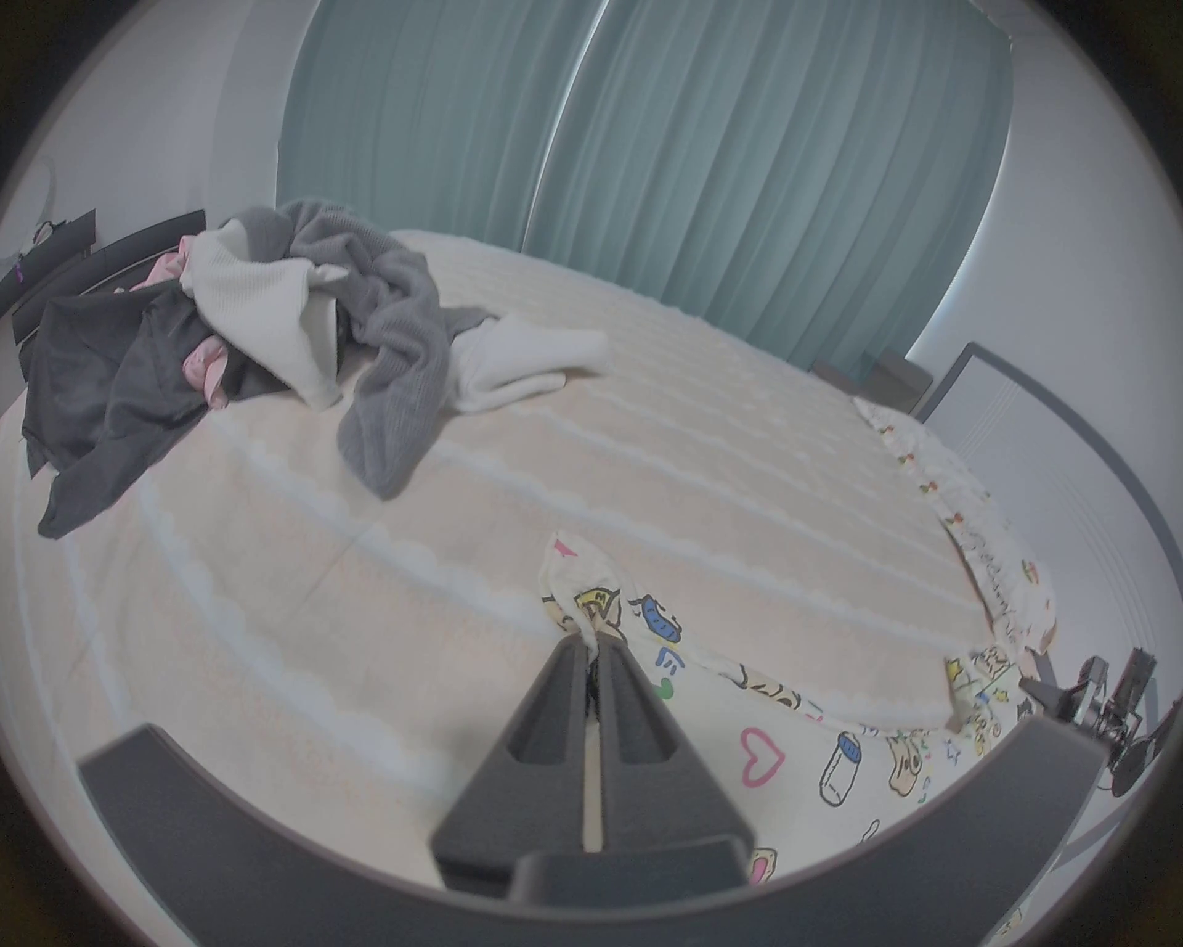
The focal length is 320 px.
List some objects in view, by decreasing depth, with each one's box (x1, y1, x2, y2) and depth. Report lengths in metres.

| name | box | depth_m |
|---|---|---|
| white garment | [447, 315, 611, 413] | 0.252 |
| dark gray garment | [236, 200, 490, 499] | 0.209 |

